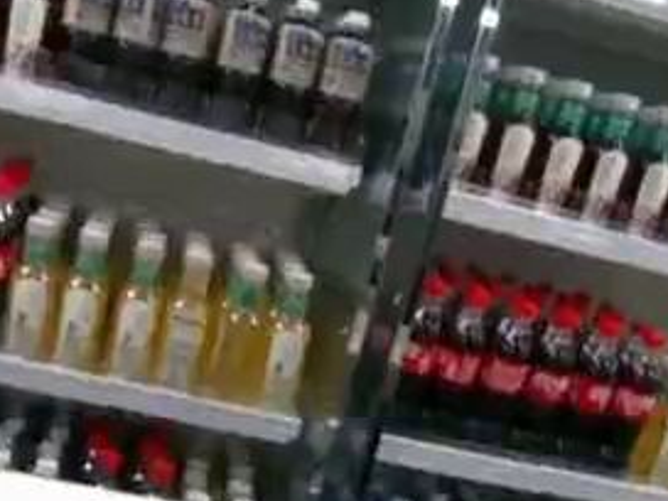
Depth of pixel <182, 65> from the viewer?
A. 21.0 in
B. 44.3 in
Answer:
B
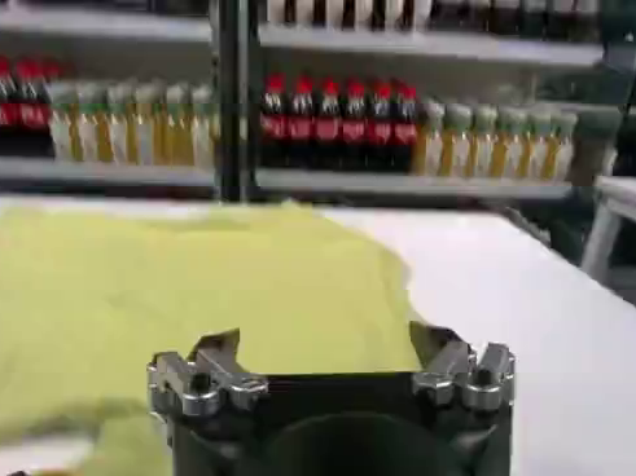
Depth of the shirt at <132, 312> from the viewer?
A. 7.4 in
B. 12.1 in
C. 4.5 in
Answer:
B
